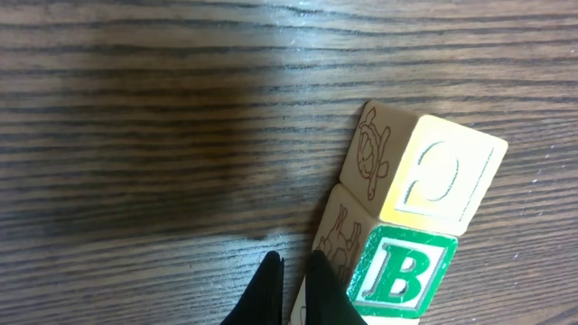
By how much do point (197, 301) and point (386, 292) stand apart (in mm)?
69

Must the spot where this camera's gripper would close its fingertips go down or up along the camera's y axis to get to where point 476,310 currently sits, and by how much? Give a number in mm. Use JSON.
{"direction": "down", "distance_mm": 38}

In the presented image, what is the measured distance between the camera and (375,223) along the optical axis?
78 millimetres

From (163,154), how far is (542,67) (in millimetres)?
137

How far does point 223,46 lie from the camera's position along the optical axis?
8.5 cm

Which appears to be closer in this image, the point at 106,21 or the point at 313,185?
the point at 106,21

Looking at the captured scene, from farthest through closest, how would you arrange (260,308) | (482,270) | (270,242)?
(482,270) > (270,242) > (260,308)

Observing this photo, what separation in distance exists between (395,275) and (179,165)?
73 mm

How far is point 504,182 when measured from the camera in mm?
120

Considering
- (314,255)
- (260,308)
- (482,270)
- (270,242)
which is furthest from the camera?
(482,270)

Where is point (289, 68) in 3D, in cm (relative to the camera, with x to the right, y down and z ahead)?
(0.0, -2.9, 9.0)

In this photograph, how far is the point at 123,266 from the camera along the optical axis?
100mm

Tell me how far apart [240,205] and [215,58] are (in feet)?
0.158

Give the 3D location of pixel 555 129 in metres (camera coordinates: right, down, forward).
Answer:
(0.107, -0.014, 0.117)

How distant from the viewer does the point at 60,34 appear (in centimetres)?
7.7

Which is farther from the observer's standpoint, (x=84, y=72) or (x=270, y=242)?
(x=270, y=242)

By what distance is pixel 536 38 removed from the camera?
4.06 inches

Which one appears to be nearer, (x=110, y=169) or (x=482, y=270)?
(x=110, y=169)

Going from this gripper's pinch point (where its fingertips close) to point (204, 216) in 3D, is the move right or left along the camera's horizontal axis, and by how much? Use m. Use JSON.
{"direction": "left", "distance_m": 0.028}

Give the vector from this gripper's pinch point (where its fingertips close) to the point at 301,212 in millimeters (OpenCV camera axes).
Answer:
(5, -16, 11)

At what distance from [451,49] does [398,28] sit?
2.1 centimetres

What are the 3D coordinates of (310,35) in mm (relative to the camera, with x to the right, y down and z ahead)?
(6, -39, 89)

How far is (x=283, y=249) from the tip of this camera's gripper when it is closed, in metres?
0.015

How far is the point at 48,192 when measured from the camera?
8.8 centimetres

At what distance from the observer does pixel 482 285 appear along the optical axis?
137 mm

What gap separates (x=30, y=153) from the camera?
0.084 meters
